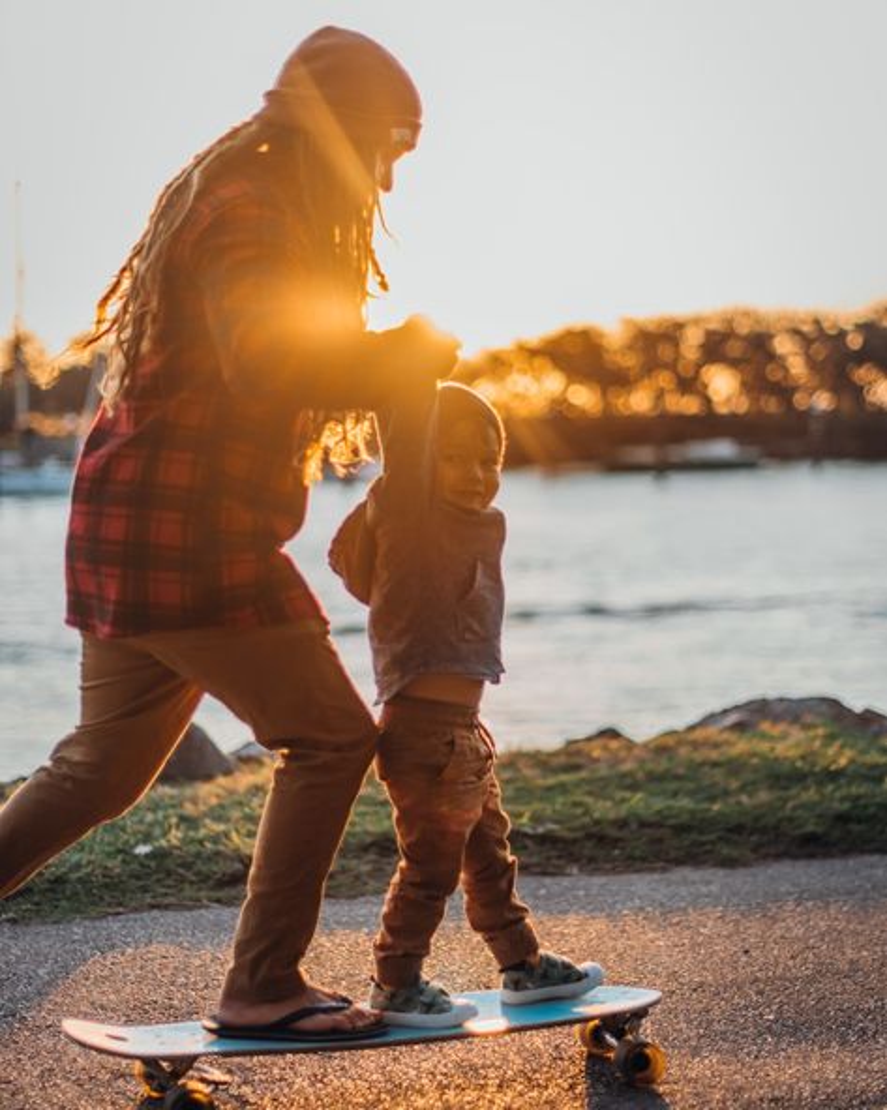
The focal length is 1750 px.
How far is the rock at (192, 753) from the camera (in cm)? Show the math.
Edge pixels: (163, 769), (234, 769)
Real size ≈ 34.4 cm
Size in pixels = 234 - 163 = 71 px
Depth = focal length · real size / size in pixels = 1750 · 34.4 / 71 = 847.9 cm
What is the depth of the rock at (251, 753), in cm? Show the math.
Edge pixels: (231, 756), (269, 752)
Real size ≈ 20.4 cm
Size in pixels = √((269 - 231)² + (756 - 752)²) = 38 px
Depth = focal length · real size / size in pixels = 1750 · 20.4 / 38 = 939.5 cm
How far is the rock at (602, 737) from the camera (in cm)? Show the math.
Edge pixels: (565, 743), (631, 739)
Real size ≈ 36.5 cm
Size in pixels = √((631 - 565)² + (743 - 739)²) = 66 px
Depth = focal length · real size / size in pixels = 1750 · 36.5 / 66 = 967.8 cm
